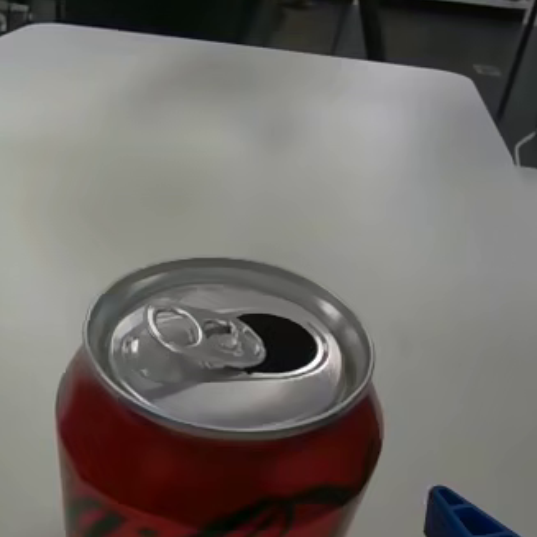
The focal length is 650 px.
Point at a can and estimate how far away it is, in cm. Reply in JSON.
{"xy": [212, 460], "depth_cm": 10.7}
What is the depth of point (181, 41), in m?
0.896
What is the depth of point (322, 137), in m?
0.602
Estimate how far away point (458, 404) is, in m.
0.301
